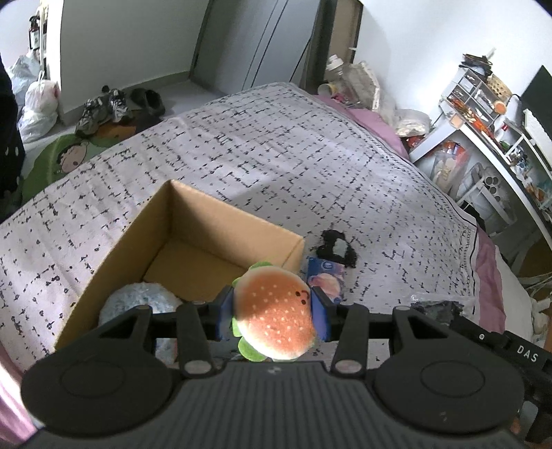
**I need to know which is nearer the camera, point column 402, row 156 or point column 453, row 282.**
point column 453, row 282

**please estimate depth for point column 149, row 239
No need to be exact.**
approximately 0.24 metres

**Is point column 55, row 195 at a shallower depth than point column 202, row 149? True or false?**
true

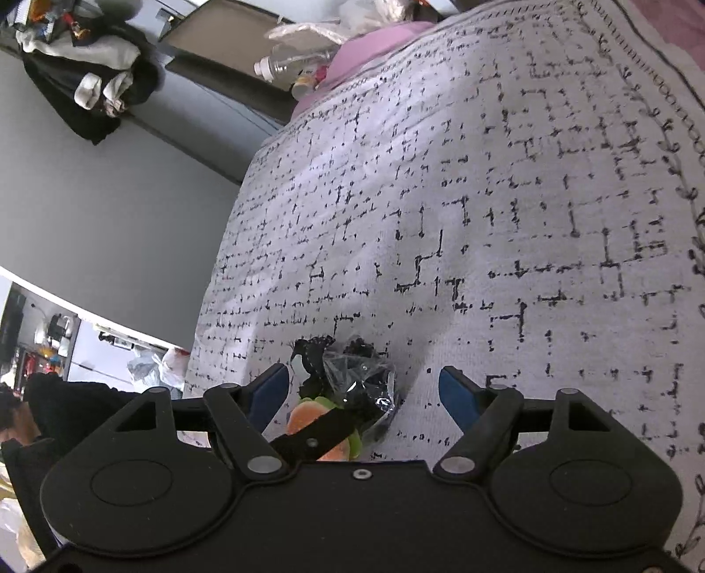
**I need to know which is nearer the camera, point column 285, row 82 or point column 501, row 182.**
point column 501, row 182

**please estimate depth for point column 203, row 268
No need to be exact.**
approximately 1.45 metres

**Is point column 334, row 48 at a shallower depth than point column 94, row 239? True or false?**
true

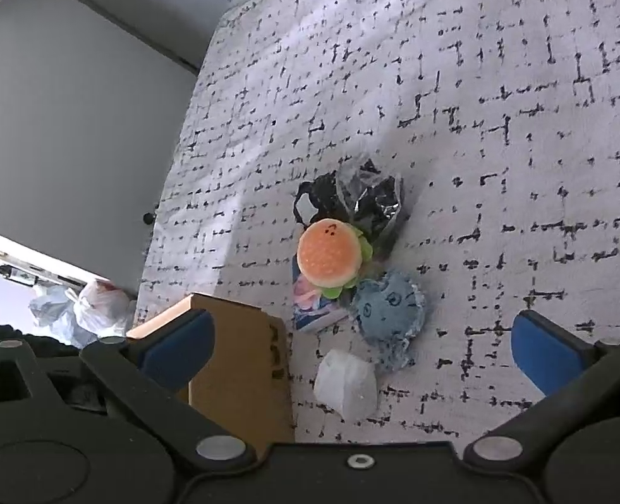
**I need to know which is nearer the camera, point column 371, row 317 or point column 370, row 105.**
point column 371, row 317

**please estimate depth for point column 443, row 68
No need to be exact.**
approximately 0.35 metres

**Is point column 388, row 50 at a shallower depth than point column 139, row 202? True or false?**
true

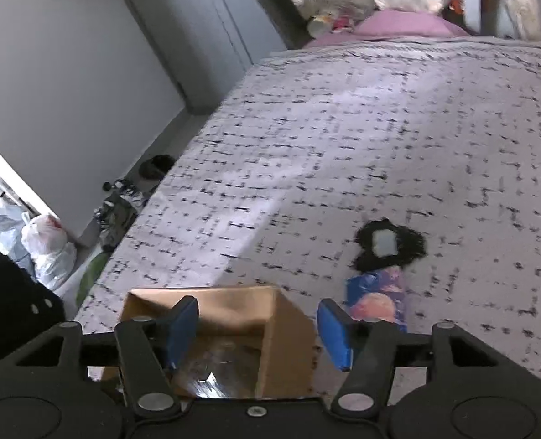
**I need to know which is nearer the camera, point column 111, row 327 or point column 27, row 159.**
point column 111, row 327

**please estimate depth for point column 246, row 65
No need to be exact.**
approximately 1.38 metres

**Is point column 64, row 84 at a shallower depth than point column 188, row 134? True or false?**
true

